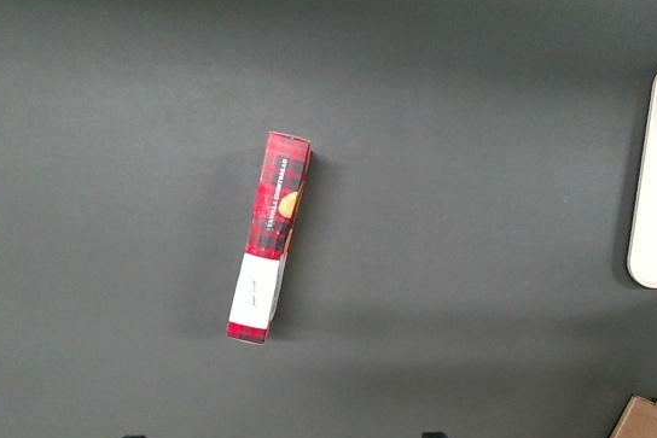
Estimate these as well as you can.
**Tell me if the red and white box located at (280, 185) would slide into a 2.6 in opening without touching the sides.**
yes

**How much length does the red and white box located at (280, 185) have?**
Best guess, 8.5 in.

